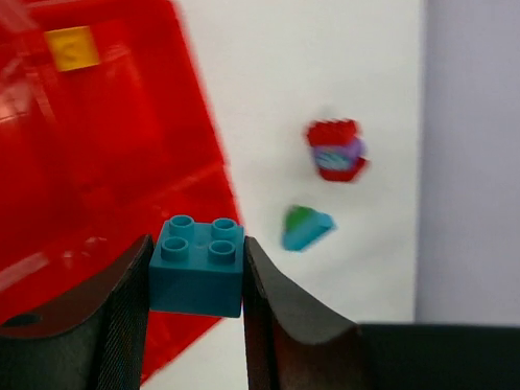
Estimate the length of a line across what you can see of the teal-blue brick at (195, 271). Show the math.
Real size: about 3.4 cm
Edges: (193, 314), (199, 223)
Apparent size = sqrt((199 - 193)^2 + (314 - 223)^2) = 91 px
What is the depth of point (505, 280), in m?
0.70
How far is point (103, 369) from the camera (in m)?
0.08
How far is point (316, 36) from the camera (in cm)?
52.4
